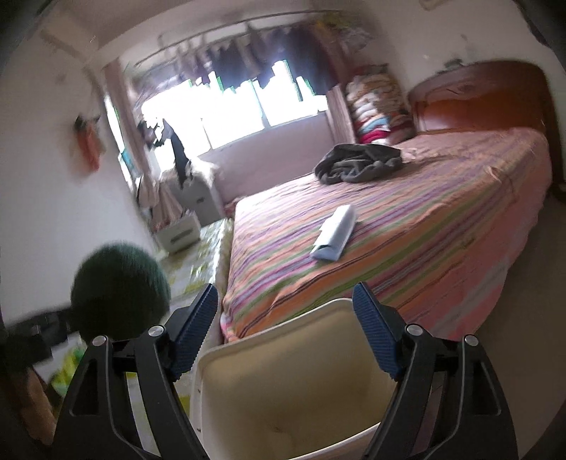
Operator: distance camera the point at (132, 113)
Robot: 1415 mm
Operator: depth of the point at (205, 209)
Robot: 2166 mm
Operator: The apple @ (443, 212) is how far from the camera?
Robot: I can't find the apple in this picture.
